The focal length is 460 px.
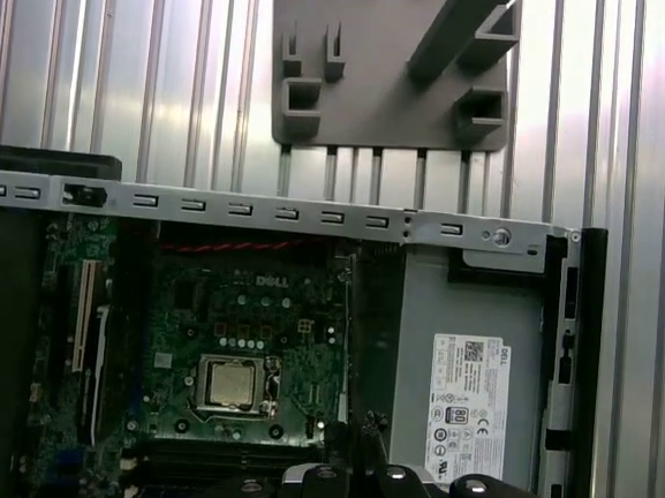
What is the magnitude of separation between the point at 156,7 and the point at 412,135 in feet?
0.798

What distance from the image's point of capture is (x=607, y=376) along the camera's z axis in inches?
16.14

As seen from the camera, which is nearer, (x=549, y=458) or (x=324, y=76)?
(x=549, y=458)

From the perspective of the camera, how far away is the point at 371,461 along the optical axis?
0.128 metres

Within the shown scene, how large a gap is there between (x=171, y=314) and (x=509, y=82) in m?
0.358

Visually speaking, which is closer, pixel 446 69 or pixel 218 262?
pixel 218 262

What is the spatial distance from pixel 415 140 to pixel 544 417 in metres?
0.247

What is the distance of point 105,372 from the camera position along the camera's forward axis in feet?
0.944

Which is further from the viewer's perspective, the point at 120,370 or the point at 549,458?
the point at 120,370

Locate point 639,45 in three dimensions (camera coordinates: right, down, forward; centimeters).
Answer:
(28.5, -18.9, 43.0)

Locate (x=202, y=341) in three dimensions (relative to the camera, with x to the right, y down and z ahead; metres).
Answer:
(-0.105, 0.075, 0.364)

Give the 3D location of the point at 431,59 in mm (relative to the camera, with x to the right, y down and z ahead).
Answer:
(79, -152, 370)

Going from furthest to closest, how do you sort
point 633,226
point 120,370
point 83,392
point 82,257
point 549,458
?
1. point 633,226
2. point 82,257
3. point 120,370
4. point 83,392
5. point 549,458

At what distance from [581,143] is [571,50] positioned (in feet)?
0.285

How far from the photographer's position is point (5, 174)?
20.6 cm

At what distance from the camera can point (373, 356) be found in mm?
294

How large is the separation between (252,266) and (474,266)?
19.6 centimetres

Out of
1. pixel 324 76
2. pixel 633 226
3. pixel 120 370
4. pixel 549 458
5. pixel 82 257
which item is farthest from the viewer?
pixel 633 226

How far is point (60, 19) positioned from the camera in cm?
37.6

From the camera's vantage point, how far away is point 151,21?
1.262ft

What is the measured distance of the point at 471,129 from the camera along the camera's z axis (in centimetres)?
37.9

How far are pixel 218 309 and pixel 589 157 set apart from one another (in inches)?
13.97

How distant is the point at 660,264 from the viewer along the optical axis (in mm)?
418
